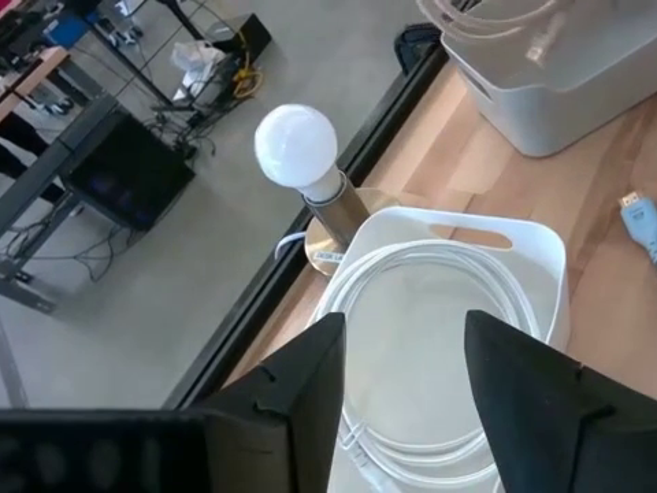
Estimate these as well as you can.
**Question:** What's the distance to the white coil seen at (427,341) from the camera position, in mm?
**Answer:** 319 millimetres from the camera.

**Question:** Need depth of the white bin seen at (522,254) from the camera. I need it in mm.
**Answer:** It's 257 millimetres away.

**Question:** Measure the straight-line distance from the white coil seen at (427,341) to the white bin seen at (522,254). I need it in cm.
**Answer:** It's about 9.9 centimetres.

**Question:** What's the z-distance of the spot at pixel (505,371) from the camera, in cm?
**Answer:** Roughly 7.8 centimetres from the viewpoint.

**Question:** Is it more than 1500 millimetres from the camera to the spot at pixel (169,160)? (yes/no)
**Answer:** yes

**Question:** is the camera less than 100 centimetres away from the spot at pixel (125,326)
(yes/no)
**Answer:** no

